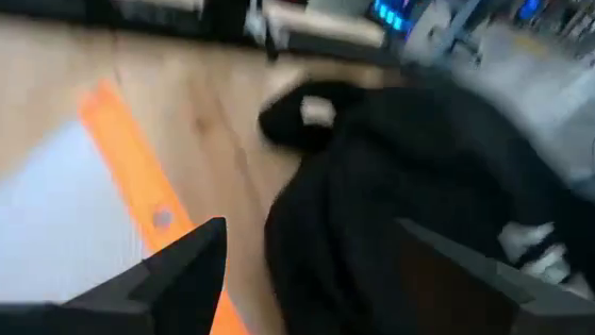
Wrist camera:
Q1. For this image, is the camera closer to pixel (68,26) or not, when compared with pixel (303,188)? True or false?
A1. false

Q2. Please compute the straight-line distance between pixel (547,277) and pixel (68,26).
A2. 0.467 meters

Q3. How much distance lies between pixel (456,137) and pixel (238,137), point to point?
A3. 0.181 meters

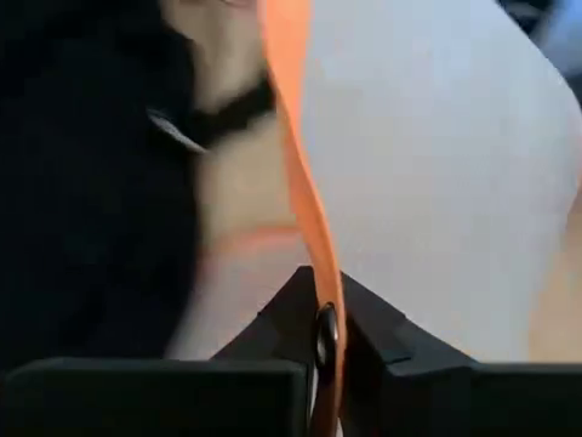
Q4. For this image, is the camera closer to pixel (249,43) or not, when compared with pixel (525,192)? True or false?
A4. false

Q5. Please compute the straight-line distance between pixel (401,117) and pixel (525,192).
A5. 0.112 meters

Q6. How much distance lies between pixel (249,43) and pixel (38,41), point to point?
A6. 0.190 meters

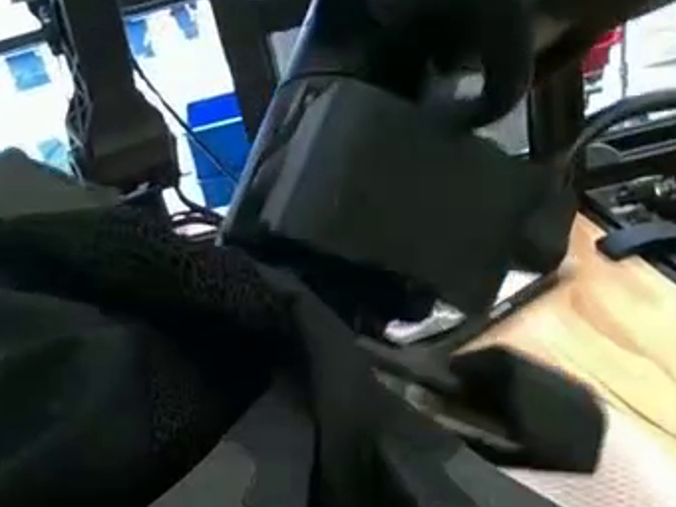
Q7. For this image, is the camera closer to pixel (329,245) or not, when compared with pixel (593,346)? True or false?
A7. true

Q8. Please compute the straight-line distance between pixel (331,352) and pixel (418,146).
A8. 0.067 meters

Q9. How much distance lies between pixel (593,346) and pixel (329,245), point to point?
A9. 0.319 meters

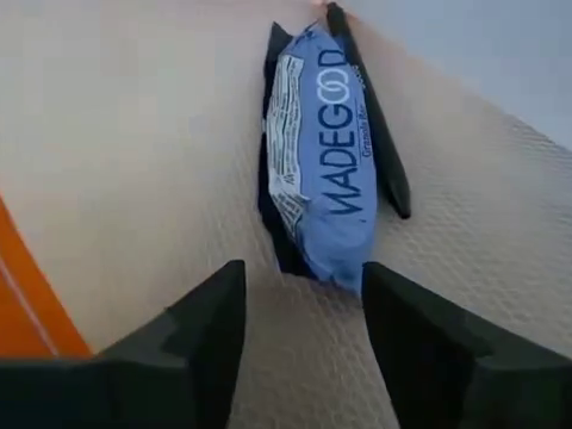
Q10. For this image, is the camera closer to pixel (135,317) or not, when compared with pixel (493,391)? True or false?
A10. false

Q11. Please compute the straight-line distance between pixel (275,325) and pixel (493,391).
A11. 0.063 meters

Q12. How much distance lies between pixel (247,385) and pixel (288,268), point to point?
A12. 0.037 meters

